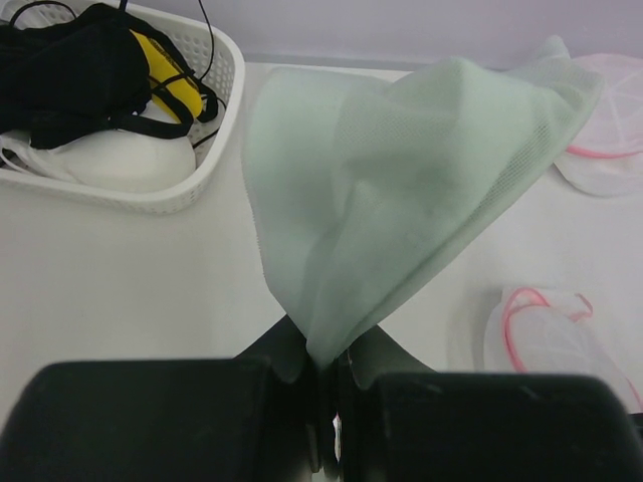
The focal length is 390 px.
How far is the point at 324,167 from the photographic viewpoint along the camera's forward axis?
8.6cm

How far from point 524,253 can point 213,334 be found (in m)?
0.394

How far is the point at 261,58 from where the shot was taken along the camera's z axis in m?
0.573

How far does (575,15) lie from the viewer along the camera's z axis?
1.823ft

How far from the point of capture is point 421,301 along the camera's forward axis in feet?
1.507

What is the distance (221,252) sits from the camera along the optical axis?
1.467ft

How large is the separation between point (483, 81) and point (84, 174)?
0.409 m

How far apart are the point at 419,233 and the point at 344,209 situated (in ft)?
0.056

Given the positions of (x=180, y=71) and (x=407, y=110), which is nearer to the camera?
(x=407, y=110)

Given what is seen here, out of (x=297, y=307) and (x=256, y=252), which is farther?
(x=256, y=252)

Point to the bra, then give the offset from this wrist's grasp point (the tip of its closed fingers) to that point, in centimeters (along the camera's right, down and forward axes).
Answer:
(401, 191), offset (1.5, -3.0, -6.7)

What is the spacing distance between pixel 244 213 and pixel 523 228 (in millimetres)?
363

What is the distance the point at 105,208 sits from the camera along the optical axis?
44.5 cm

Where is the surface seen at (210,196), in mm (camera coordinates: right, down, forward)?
(-139, -54, 471)

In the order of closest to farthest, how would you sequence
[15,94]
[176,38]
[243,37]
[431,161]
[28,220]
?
[431,161] < [15,94] < [28,220] < [176,38] < [243,37]

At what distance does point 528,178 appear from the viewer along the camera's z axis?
0.264ft

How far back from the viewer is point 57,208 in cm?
43.8

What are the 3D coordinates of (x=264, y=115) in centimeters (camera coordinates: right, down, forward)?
(-1.4, -2.8, 8.8)
